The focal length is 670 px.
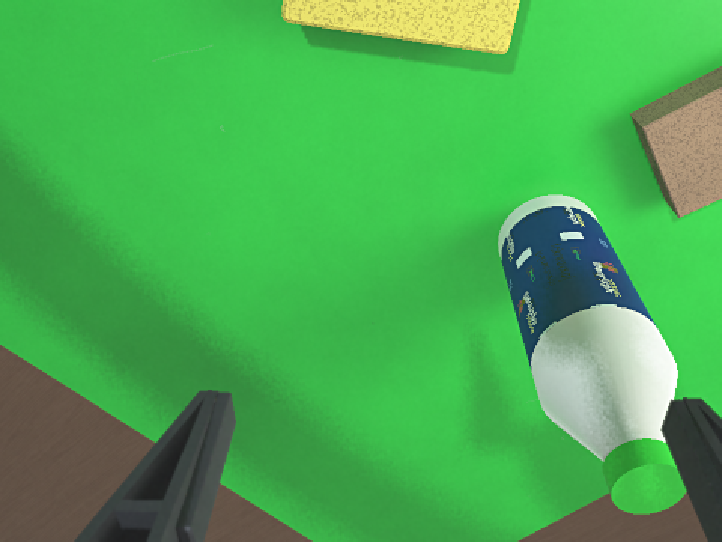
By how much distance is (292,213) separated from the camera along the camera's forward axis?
419mm

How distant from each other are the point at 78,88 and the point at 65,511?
1.872 meters

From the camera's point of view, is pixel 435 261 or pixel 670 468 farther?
pixel 435 261

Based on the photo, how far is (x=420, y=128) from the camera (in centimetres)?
38.7

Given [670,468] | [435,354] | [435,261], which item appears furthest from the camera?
[435,354]

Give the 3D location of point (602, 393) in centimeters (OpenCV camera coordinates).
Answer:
(10.3, 5.2, 28.1)

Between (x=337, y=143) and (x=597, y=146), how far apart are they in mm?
153

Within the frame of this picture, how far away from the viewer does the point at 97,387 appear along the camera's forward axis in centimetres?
50.3

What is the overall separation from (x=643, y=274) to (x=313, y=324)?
0.224 metres

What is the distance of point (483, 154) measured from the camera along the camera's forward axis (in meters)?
0.394

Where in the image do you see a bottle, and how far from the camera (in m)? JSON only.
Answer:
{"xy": [593, 347], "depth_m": 0.291}

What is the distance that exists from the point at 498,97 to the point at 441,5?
74mm

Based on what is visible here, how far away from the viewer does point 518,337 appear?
0.467 metres

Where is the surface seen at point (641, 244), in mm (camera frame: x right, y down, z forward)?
(181, -17, 423)

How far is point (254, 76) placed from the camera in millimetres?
374

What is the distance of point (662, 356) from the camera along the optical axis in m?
0.292

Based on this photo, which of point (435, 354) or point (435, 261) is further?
point (435, 354)

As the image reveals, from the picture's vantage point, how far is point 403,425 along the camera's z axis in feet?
1.693
